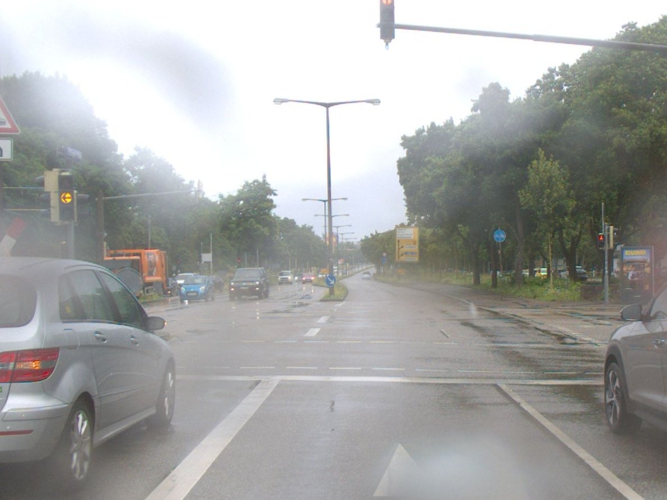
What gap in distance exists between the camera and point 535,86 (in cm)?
6344

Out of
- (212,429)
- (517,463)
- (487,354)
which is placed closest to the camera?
(517,463)

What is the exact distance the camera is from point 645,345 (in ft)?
25.9

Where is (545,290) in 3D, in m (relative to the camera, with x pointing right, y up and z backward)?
(11.26, -2.05, -47.47)

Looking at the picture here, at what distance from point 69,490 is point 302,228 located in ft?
137

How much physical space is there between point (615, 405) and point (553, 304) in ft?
104

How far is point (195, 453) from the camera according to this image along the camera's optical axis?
24.7 feet

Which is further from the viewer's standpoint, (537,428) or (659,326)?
(537,428)

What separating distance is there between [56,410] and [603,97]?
155 ft

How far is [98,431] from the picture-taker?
656cm

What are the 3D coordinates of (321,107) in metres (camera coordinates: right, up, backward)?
(-0.60, 7.12, -47.82)

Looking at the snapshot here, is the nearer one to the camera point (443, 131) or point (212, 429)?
point (212, 429)

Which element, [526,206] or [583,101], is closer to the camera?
[526,206]

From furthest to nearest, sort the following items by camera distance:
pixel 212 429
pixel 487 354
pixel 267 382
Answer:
pixel 487 354, pixel 267 382, pixel 212 429

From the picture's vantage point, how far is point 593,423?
9.26 m

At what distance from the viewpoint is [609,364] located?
30.0 feet

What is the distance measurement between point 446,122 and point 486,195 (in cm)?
2102

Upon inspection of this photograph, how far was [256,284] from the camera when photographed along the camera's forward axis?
173 ft

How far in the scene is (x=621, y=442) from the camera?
822 cm

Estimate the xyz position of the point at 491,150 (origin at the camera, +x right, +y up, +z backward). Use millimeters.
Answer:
(9236, 5526, -52241)

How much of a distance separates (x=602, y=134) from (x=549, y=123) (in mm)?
3174

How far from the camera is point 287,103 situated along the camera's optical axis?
47652mm

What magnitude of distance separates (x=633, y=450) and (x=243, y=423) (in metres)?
3.87
